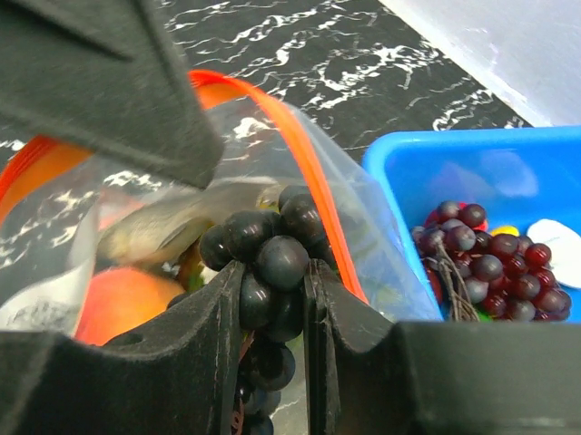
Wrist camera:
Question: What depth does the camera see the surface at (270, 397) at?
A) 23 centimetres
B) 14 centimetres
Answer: B)

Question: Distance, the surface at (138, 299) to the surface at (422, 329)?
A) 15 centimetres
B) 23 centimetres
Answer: A)

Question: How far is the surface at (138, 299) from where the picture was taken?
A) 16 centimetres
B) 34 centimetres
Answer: A)

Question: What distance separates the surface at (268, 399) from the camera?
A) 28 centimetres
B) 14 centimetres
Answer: B)

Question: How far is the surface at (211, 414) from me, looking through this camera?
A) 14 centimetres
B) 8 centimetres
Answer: B)

